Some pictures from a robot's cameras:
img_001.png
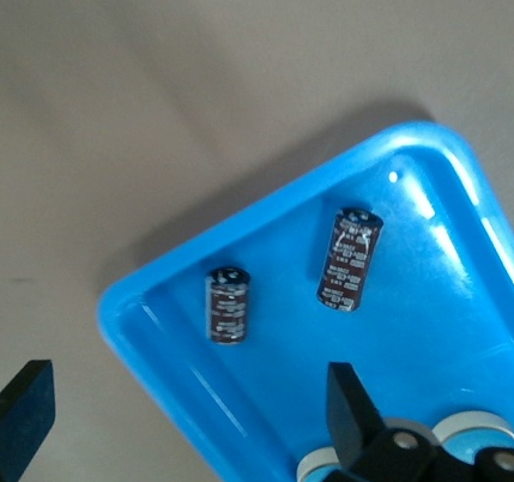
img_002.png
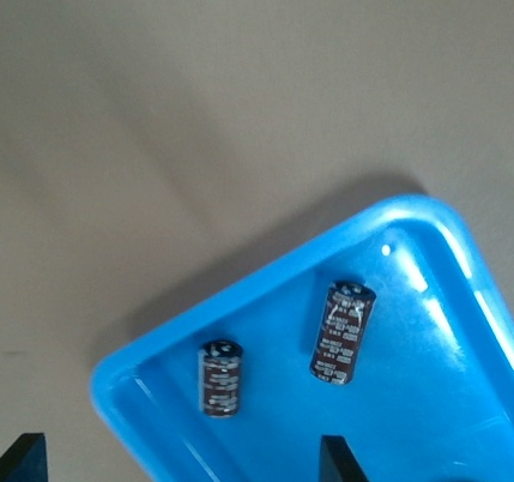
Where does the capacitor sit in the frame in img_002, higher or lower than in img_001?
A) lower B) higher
A
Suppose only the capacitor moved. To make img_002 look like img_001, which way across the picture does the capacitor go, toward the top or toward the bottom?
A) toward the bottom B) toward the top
B
